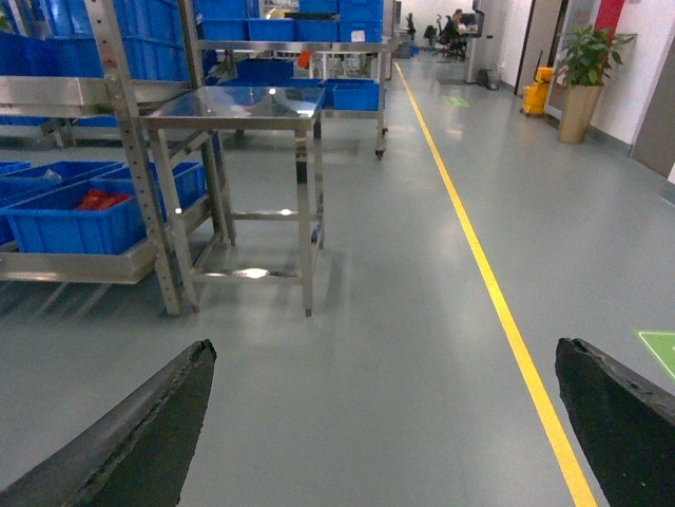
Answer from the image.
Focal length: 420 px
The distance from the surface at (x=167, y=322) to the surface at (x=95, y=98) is 0.84 meters.
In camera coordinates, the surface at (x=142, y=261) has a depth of 1.47 meters.
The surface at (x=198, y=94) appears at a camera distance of 1.65 meters.
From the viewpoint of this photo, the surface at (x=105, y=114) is 1.24 meters away.
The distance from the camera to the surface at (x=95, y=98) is 1.17 meters.
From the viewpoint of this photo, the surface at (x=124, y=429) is 0.07 meters away.
